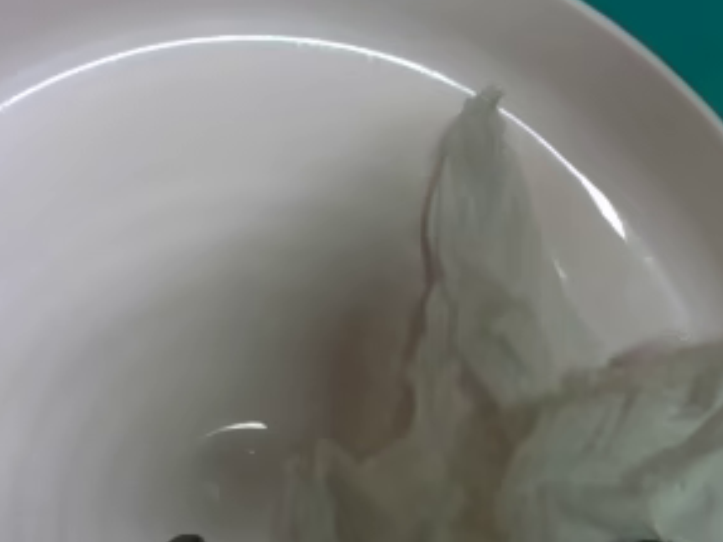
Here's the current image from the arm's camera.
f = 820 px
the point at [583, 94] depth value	12.1 centimeters
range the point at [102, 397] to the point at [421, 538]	5.7 centimeters
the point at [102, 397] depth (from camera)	13.1 centimeters
